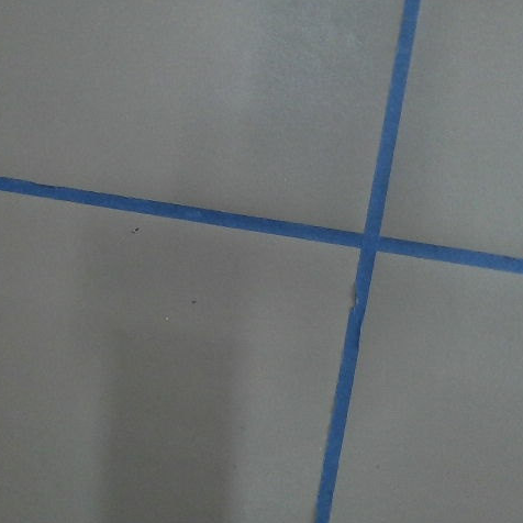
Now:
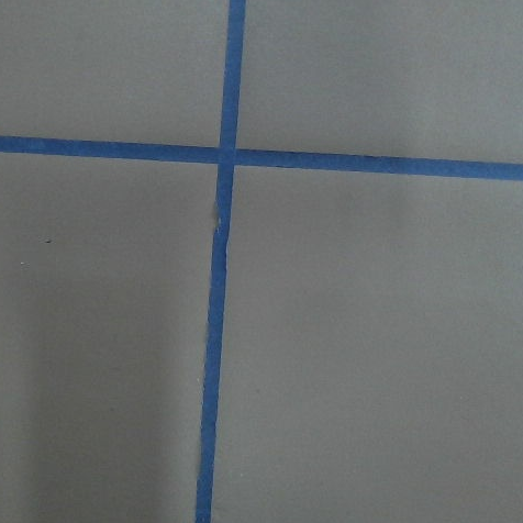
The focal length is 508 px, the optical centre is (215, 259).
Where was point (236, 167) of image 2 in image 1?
[378, 253]
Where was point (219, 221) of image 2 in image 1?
[356, 301]
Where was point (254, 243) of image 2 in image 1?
[388, 325]
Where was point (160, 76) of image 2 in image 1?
[316, 163]
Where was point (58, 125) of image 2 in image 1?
[217, 198]
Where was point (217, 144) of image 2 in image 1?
[361, 230]
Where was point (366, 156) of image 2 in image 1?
[504, 256]
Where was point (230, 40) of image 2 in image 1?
[384, 137]
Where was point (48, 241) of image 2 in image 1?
[194, 301]
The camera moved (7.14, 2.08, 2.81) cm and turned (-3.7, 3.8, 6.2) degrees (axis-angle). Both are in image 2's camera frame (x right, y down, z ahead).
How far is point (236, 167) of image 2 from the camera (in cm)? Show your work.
In image 1: (378, 253)
Lens distortion: small
Corrected for the turn = (378, 253) rotated by (3.7, -3.8, -6.2) degrees = (339, 205)
Parallax in x = 339 - 236 = 103 px
Pixels from centre = 339 - 215 = 124 px
Depth = (focal length × move right - pixels from centre × move ahead) / parallax = (508 × 7.14 - 124 × 2.81) / 103 = (3627.12 - 348.44) / 103 = 3278.68 / 103 = 31.8 cm
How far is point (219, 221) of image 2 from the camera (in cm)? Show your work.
In image 1: (356, 301)
Lens distortion: small
Corrected for the turn = (356, 301) rotated by (3.7, -3.8, -6.2) degrees = (322, 254)
Parallax in x = 322 - 219 = 103 px
Pixels from centre = 322 - 215 = 107 px
Depth = (focal length × move right - pixels from centre × move ahead) / parallax = (508 × 7.14 - 107 × 2.81) / 103 = (3627.12 - 300.67) / 103 = 3326.45 / 103 = 32.3 cm
